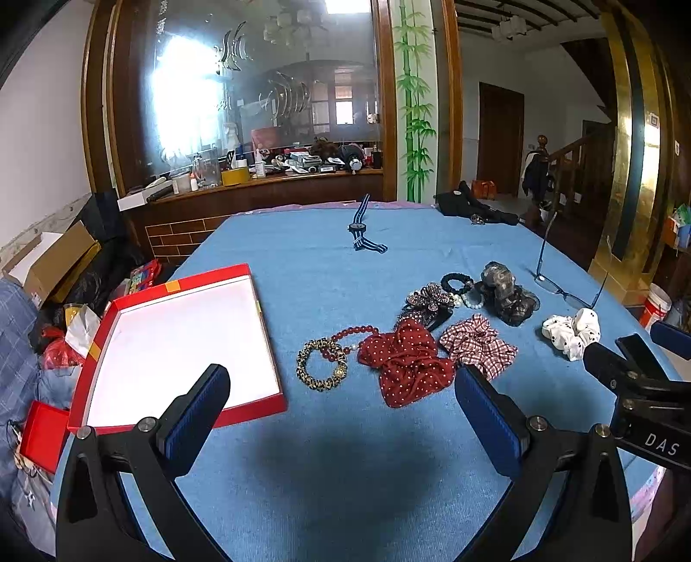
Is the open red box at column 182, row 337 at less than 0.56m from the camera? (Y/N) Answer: Y
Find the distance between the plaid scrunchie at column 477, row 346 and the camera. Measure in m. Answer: 0.249m
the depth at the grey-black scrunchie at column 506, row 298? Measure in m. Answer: 0.295m
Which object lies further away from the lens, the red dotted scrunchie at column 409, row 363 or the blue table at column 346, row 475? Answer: The red dotted scrunchie
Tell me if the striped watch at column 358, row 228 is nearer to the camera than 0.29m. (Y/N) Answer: N
